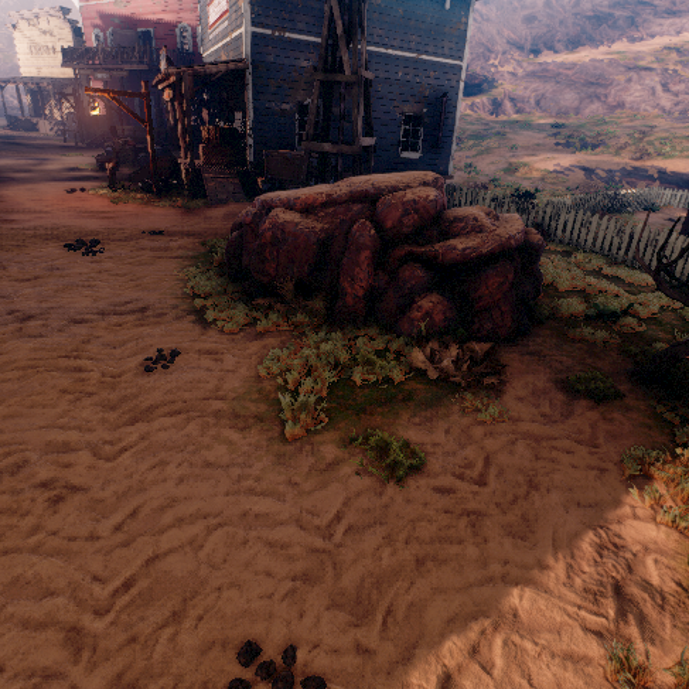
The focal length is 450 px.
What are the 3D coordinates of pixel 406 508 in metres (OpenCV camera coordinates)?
(0.51, 1.28, 3.60)

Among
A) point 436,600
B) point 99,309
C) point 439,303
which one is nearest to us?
point 436,600

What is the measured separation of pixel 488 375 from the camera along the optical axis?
5.25 m

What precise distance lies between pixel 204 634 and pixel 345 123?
623 inches

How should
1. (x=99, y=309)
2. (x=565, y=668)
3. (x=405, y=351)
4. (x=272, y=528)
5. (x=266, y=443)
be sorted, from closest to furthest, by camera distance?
(x=565, y=668) → (x=272, y=528) → (x=266, y=443) → (x=405, y=351) → (x=99, y=309)

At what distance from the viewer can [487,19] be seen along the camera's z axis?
199ft

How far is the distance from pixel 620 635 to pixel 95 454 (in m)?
4.11

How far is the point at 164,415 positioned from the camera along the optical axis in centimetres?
459

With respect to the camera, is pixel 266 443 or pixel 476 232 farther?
pixel 476 232

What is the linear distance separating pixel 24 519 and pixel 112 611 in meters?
1.12

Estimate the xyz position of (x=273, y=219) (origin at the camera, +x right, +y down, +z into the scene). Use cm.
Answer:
(-101, -184, 665)

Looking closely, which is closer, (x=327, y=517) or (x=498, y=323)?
(x=327, y=517)

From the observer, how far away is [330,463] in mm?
4059

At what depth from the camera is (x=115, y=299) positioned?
23.4 ft

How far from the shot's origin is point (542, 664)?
8.51 feet

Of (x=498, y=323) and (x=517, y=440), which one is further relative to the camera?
(x=498, y=323)

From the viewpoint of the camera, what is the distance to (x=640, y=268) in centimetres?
1065

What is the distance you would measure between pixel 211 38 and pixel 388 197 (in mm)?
17275

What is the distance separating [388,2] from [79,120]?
85.6ft

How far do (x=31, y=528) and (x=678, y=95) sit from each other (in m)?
54.2

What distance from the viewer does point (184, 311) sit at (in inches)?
271

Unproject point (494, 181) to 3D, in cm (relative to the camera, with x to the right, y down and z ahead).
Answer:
(886, -956, 2547)

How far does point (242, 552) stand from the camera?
322cm
